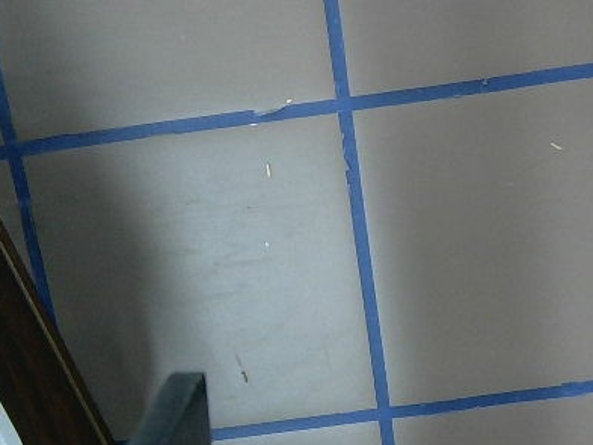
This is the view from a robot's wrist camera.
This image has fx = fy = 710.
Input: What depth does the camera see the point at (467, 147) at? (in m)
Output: ~0.484 m
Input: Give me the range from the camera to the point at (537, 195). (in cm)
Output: ~48.6 cm
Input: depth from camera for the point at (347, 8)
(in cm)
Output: ~47.2 cm
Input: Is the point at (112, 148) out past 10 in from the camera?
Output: yes
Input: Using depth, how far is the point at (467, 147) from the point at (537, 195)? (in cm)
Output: ~6.2 cm
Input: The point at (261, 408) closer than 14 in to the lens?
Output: no
